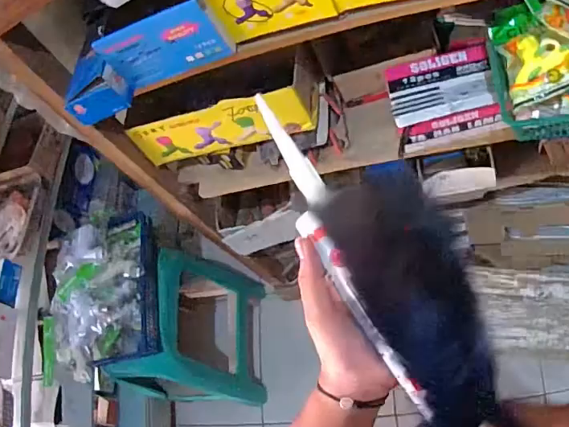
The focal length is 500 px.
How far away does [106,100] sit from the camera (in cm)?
73.4

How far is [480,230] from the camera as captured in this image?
1.119m

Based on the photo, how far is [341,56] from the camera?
83.5 cm

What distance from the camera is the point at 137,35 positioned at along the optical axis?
631mm

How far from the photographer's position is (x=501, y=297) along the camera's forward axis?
1043mm

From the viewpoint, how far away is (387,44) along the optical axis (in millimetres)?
877

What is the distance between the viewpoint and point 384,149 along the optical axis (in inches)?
32.31

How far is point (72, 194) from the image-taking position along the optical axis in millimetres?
1455
